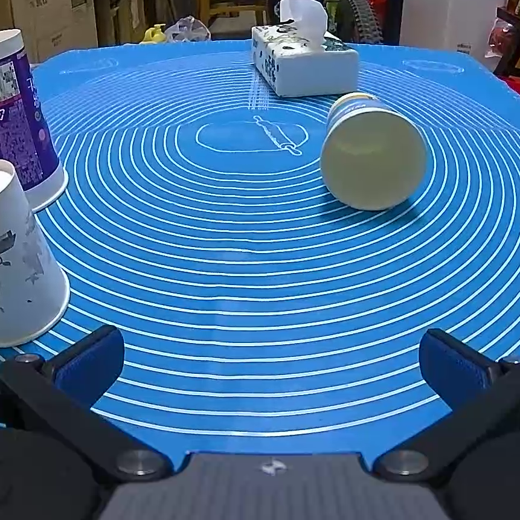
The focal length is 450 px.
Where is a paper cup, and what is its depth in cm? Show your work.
Position in the image: (371, 152)
Edges: (338, 200), (400, 114)
Apparent size = sqrt((400 - 338)^2 + (200 - 114)^2) = 106 px
Real size ≈ 6.8 cm
Depth = focal length * real size / apparent size = 450 * 6.8 / 106 = 28.9 cm
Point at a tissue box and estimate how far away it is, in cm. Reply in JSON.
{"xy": [302, 61], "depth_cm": 43.3}
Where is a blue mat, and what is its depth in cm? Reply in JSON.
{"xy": [250, 263], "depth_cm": 25.3}
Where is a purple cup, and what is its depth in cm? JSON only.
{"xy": [2, 115], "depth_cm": 24.9}
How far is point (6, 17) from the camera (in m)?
0.831
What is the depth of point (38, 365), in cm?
9.1
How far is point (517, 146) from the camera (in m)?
0.385
